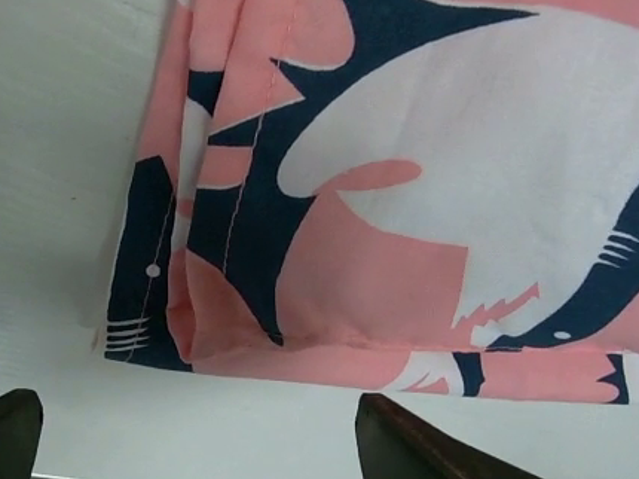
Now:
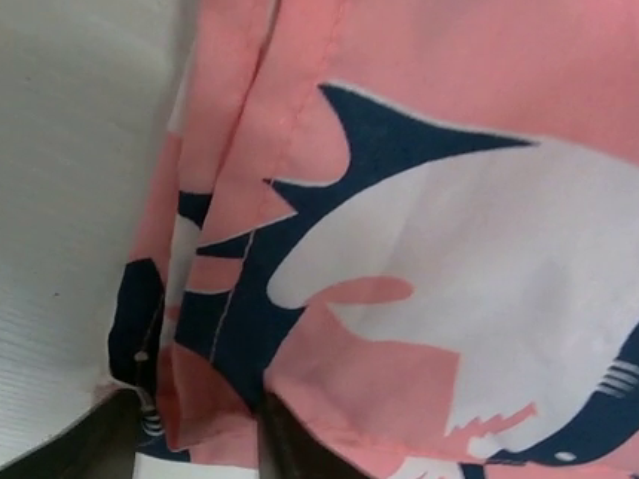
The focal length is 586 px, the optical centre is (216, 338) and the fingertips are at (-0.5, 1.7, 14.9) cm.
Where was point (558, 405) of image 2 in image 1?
[559, 283]
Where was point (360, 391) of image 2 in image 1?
[369, 286]
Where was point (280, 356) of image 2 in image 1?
[291, 252]
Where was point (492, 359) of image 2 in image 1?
[497, 240]
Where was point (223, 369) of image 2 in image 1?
[235, 281]
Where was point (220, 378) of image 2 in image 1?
[233, 289]
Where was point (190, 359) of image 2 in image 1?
[203, 269]
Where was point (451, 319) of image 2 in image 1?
[457, 200]
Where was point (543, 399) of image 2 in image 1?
[545, 278]
